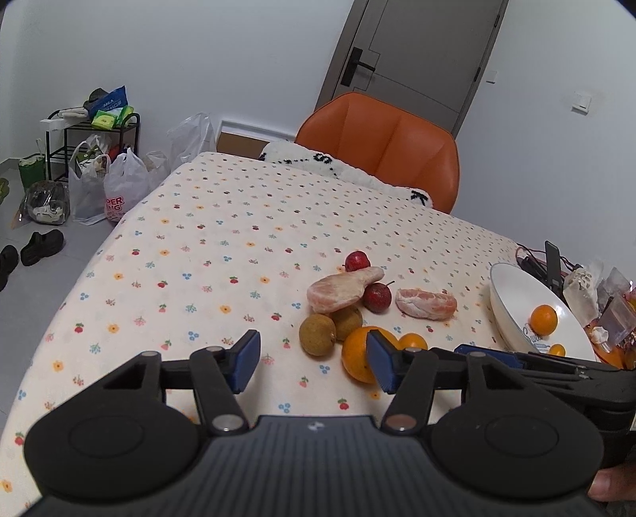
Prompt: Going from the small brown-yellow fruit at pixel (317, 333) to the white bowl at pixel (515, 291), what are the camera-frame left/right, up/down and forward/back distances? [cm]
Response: 27.8 right, 0.7 up, 15.8 forward

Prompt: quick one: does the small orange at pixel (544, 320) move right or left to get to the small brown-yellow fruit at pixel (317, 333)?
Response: left

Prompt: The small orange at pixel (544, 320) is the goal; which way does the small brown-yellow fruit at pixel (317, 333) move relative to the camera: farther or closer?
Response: farther

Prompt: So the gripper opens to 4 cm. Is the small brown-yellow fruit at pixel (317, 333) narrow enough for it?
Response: yep

